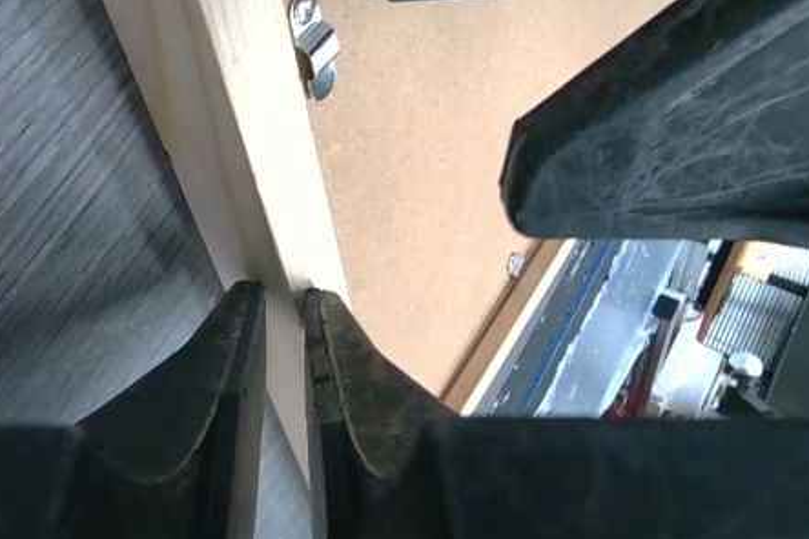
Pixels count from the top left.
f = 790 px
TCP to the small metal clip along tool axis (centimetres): 2.8
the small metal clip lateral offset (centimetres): right 0.7
